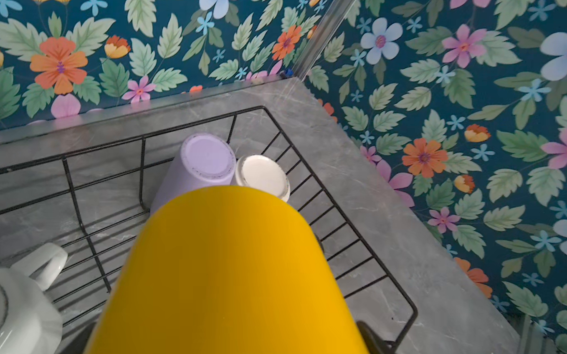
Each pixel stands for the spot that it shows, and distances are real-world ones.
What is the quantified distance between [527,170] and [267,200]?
0.69 metres

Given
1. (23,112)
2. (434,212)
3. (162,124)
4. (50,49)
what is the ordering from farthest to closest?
(434,212), (162,124), (23,112), (50,49)

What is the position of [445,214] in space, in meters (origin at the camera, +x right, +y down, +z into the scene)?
(0.364, 0.082, 0.731)

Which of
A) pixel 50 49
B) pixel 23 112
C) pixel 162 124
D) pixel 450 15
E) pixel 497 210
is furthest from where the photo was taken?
pixel 497 210

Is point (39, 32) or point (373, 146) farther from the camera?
point (373, 146)

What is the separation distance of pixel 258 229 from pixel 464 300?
680 millimetres

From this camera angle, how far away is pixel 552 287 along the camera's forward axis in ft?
2.16

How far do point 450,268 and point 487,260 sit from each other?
11.3 cm

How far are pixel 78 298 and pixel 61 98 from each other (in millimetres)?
278

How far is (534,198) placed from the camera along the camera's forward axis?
0.63 metres

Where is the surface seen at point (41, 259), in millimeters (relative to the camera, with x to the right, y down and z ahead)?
(-213, 69, 210)

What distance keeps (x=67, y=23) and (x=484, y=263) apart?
89.1 cm

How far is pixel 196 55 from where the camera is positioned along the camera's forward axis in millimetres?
505

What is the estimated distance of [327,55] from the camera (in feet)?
2.54

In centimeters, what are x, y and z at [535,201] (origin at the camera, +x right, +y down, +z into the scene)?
(46.4, 4.4, 63.0)

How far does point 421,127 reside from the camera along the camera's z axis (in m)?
0.70

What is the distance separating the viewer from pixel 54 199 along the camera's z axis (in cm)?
31.1

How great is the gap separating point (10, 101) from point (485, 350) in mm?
862

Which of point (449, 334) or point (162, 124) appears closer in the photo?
point (162, 124)

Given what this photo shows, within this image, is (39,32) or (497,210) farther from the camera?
(497,210)

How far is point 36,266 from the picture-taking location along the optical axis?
0.20m

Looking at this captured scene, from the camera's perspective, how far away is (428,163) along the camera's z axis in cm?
71.8

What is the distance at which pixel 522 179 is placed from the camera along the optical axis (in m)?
0.63
